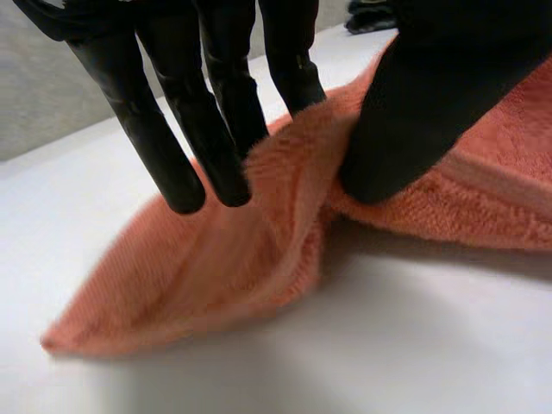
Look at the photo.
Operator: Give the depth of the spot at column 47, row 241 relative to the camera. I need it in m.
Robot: Roughly 0.216m.
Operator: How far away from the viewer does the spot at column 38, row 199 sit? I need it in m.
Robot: Roughly 0.294m.
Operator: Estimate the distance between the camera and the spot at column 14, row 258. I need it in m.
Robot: Roughly 0.208m.
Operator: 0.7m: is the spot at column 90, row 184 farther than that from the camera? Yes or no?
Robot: No.
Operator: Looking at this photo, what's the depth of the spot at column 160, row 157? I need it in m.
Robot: Roughly 0.119m.
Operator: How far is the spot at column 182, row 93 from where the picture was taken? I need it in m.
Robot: Roughly 0.121m.
